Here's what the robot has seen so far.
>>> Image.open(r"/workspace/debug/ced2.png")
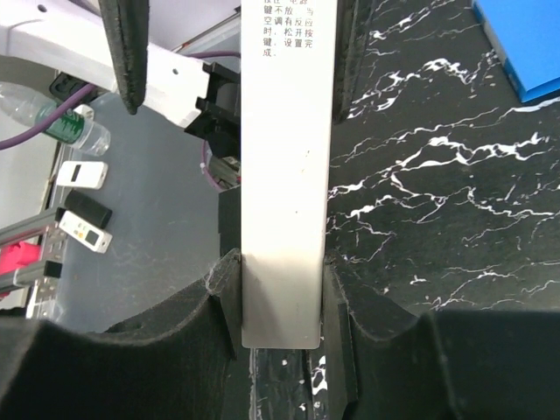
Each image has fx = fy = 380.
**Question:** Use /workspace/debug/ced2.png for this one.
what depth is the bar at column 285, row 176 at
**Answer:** Roughly 12.3cm.

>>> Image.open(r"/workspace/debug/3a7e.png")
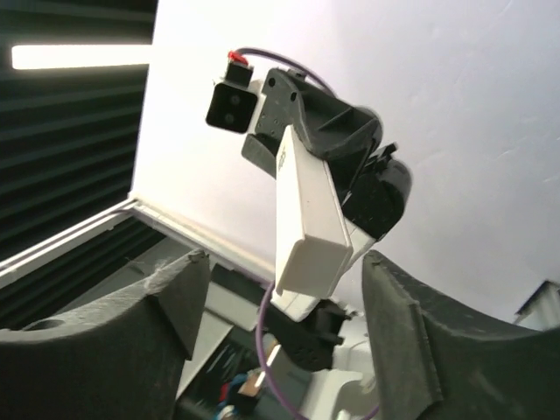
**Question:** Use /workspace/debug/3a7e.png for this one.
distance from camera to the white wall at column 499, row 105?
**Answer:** Depth: 61.2cm.

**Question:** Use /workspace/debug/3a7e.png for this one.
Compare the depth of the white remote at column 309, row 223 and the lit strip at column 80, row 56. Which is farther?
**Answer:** I'd go with the lit strip.

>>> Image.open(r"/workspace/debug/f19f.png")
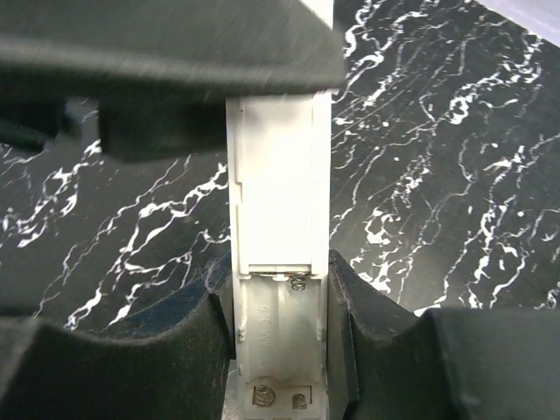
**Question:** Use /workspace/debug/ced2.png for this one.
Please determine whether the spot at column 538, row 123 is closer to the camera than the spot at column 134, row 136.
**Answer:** yep

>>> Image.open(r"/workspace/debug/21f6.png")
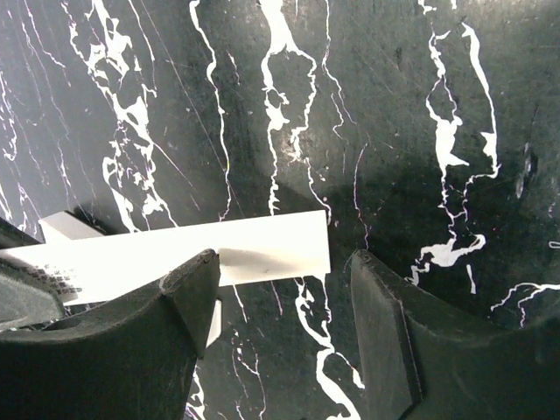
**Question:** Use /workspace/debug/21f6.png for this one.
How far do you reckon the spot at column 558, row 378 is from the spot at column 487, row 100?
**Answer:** Looks like 8.9cm.

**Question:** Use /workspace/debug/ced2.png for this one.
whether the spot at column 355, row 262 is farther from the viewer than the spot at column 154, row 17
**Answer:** nope

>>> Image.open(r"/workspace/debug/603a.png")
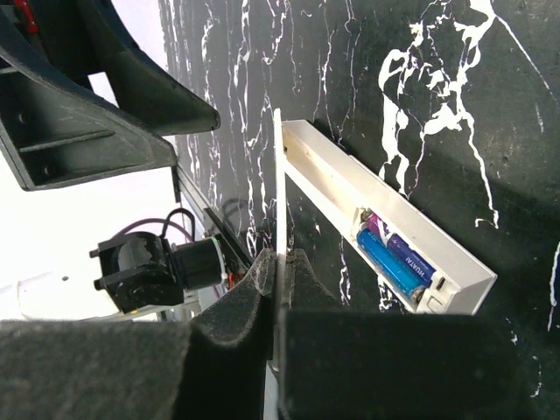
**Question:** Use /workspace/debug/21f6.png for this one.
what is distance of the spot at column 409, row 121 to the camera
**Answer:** Somewhere near 11.9cm.

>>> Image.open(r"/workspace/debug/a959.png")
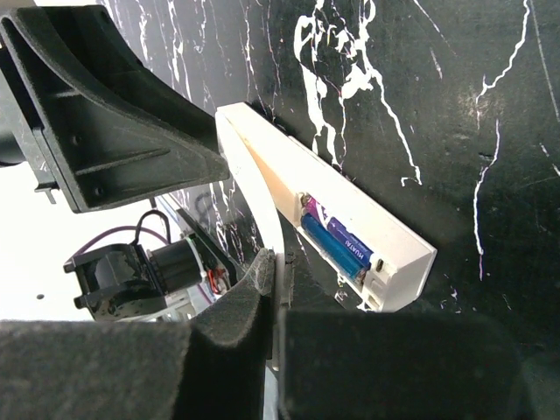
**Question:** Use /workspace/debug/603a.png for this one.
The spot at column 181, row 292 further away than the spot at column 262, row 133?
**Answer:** yep

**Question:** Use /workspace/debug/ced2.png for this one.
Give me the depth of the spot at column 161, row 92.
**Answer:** Depth: 40.3cm.

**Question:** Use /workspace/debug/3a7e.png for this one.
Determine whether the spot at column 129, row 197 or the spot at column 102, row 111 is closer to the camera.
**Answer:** It looks like the spot at column 129, row 197 is nearer.

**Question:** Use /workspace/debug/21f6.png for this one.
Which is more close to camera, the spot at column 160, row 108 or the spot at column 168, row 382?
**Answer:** Going with the spot at column 168, row 382.

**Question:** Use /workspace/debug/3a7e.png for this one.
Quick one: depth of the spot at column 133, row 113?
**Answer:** Its depth is about 346.4cm.

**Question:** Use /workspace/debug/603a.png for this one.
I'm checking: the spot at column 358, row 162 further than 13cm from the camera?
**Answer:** yep

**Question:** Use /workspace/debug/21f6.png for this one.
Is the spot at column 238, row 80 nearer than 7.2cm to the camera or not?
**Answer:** nope

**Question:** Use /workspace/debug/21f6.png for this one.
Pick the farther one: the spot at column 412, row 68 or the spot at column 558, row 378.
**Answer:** The spot at column 412, row 68.

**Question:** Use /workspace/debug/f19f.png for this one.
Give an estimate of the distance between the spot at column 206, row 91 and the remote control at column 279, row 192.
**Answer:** 3.9cm

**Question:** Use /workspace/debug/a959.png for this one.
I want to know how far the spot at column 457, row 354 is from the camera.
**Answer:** 3.0cm.

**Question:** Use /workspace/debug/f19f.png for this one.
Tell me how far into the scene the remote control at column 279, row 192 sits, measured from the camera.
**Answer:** 10.7cm or so.

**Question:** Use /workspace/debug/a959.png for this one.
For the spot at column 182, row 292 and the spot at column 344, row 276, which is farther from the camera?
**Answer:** The more distant is the spot at column 182, row 292.

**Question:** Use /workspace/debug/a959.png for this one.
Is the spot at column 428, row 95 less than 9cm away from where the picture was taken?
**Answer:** nope

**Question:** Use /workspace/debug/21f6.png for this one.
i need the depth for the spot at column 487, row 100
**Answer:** 10.4cm.

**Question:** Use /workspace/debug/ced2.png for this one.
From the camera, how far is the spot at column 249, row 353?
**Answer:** The camera is 46.0cm from the spot at column 249, row 353.

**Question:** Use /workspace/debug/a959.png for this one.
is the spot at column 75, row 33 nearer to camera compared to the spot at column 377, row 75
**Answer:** nope

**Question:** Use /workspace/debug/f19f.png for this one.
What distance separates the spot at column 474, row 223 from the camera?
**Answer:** It's 41.6cm away.

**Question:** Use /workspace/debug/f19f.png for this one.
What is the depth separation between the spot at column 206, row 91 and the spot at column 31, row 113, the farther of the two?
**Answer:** The spot at column 31, row 113 sits 2.4cm further back.

